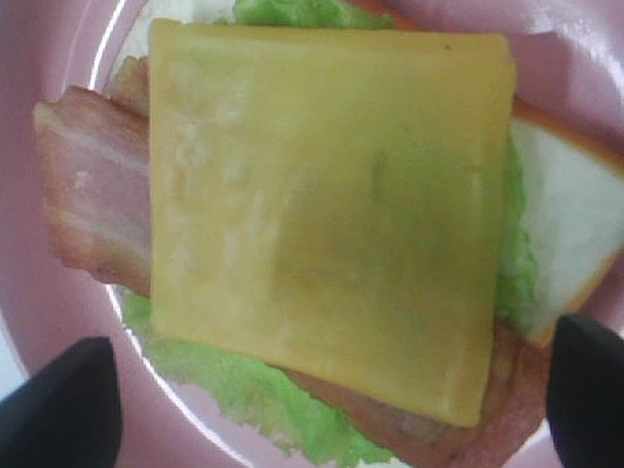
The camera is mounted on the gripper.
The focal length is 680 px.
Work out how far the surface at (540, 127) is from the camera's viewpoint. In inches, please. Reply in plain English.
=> The depth is 5.5 inches.
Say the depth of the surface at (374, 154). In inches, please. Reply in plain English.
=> 5.4 inches.
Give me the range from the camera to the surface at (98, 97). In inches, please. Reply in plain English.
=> Looks like 6.8 inches.
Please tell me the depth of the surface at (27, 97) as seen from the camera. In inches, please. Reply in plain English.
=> Close to 7.8 inches.
